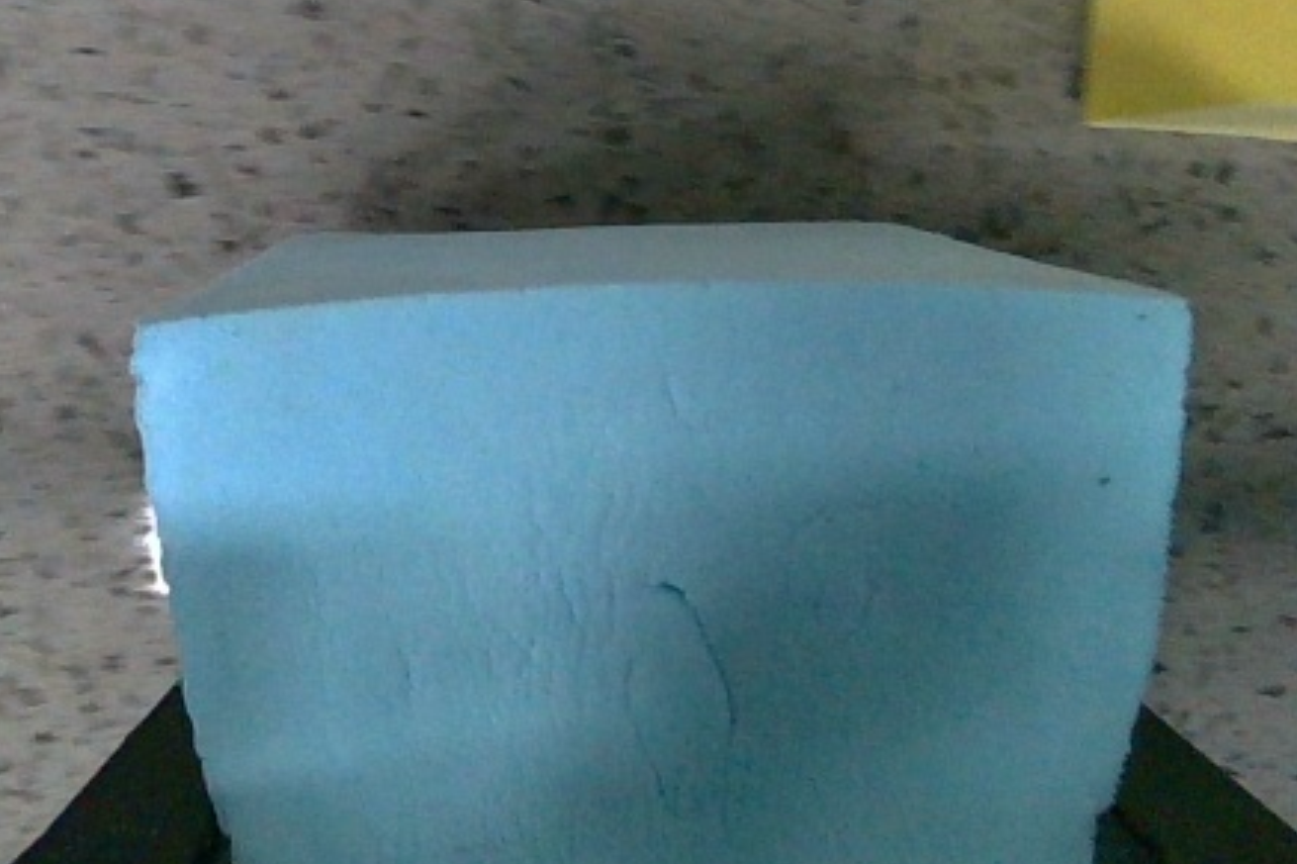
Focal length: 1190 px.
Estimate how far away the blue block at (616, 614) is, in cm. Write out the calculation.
Real size ≈ 5.7 cm
Edge pixels: (176, 614), (1156, 614)
Size in pixels = 1156 − 176 = 980 px
Distance = focal length × real size / size in pixels = 1190 × 5.7 / 980 = 6.9 cm
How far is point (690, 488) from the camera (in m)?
0.066
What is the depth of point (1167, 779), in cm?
7.1
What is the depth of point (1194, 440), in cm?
12.2
